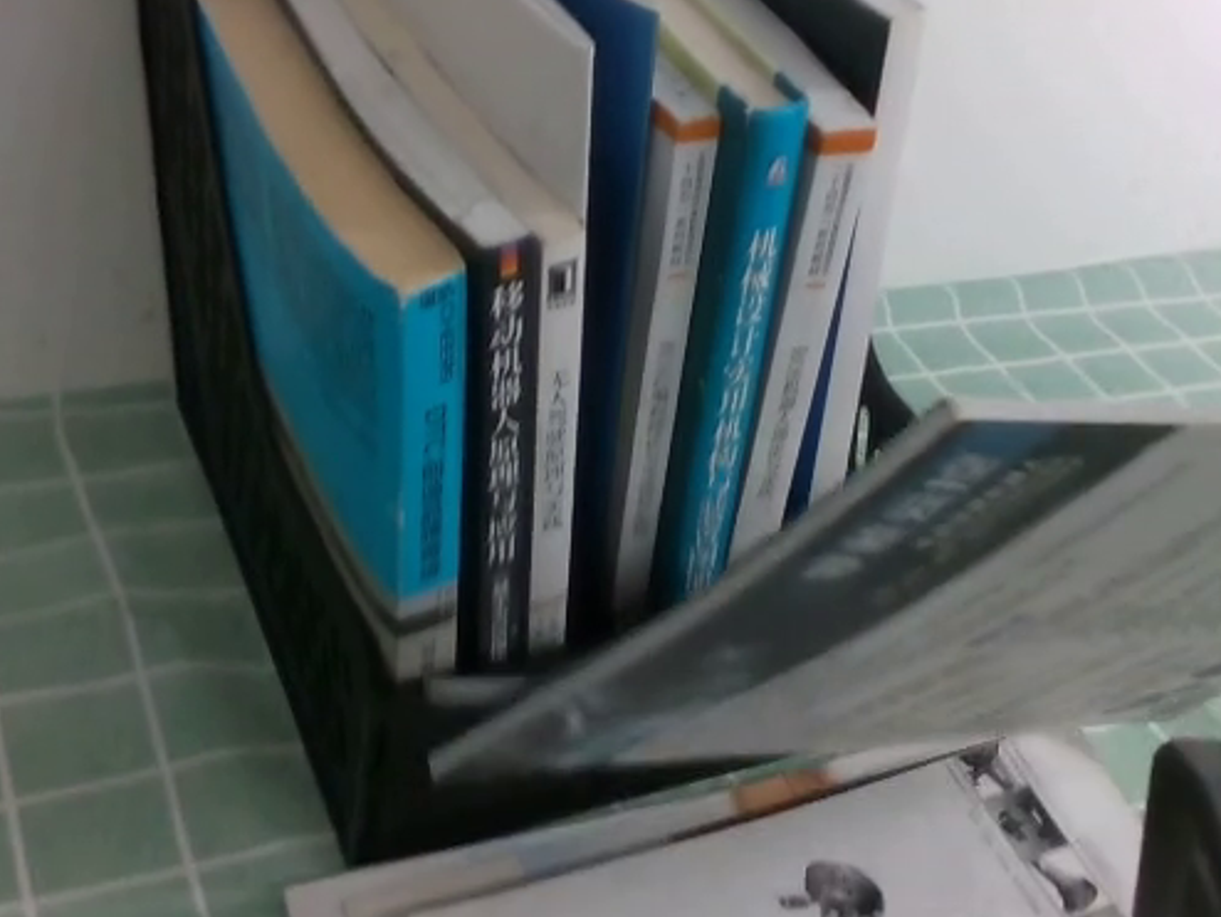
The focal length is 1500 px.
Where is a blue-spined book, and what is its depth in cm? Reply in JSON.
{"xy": [764, 142], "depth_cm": 38.2}
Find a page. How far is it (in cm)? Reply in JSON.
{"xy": [918, 908], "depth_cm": 50.8}
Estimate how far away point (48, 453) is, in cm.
62.9
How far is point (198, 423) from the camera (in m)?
0.63
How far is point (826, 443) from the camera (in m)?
0.50
